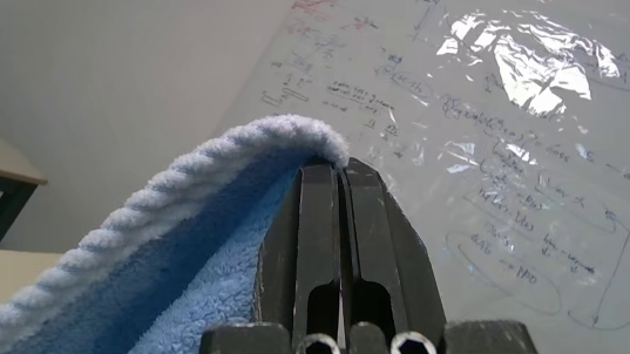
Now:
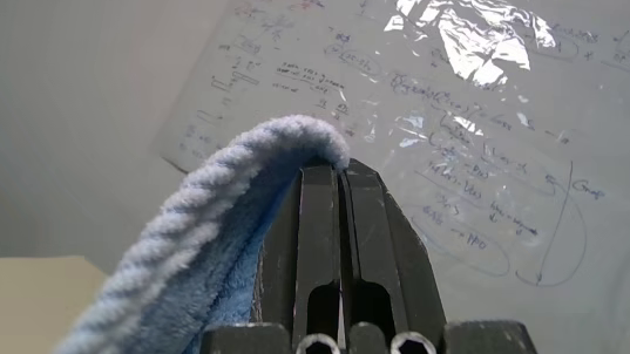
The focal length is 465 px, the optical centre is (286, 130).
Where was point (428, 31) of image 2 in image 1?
[483, 55]
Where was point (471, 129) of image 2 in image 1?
[525, 158]
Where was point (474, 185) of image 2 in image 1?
[526, 217]
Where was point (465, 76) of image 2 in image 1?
[520, 103]
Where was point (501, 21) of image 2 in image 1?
[561, 49]
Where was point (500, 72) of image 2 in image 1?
[558, 100]
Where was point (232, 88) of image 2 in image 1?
[282, 104]
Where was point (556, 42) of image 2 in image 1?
[621, 72]
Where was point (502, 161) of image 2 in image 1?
[558, 193]
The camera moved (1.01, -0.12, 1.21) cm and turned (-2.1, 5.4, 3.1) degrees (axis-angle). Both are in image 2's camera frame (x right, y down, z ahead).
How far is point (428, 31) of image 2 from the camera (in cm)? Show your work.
Same point in image 1: (483, 55)
Lens distortion: small
Without the rotation = (483, 55) rotated by (2.1, -5.4, -3.1) degrees = (430, 31)
Shift in x = 430 − 428 = 2 px, too small to triangulate
Estimated depth ≈ 119.9 cm
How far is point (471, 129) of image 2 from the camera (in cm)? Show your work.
Same point in image 1: (525, 158)
Lens distortion: small
Without the rotation = (525, 158) rotated by (2.1, -5.4, -3.1) degrees = (472, 129)
Shift in x = 472 − 471 = 1 px, too small to triangulate
Estimated depth ≈ 112.4 cm
